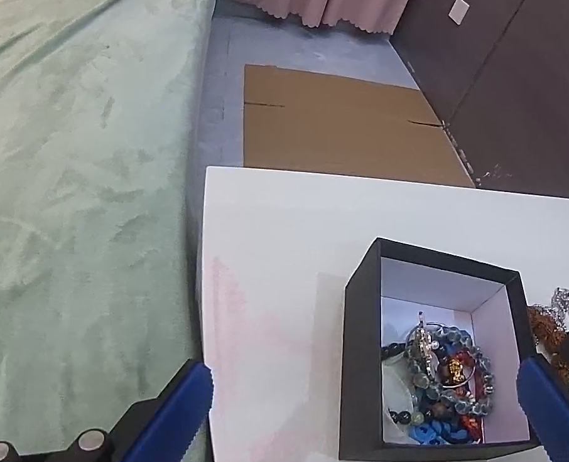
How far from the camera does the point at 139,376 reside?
202 millimetres

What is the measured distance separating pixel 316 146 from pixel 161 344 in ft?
2.98

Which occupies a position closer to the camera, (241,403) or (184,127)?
(241,403)

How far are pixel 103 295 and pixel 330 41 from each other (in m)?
1.59

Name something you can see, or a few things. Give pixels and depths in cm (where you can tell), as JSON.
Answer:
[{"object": "black open box", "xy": [360, 352], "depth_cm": 19.5}, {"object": "green blanket", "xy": [21, 132]}, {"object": "flat cardboard sheet", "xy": [341, 126], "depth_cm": 114.0}, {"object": "white table", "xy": [291, 245], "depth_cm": 27.3}]

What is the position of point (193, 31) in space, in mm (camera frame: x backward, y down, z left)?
(-479, -275, 139)

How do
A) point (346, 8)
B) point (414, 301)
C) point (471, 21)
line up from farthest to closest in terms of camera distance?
point (346, 8) > point (471, 21) > point (414, 301)

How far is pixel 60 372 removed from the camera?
7.44 inches

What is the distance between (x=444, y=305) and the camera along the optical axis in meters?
0.26

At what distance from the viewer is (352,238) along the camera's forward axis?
0.940ft

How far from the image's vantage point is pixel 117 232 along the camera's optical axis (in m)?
0.26

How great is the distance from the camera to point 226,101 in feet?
3.69

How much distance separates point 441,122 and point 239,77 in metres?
0.73

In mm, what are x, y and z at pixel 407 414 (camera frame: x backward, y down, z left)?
(-193, 105, -66)

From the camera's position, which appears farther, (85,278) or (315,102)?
(315,102)

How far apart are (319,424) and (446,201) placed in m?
0.23

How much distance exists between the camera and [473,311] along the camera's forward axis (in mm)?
256

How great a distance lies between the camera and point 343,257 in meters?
0.28
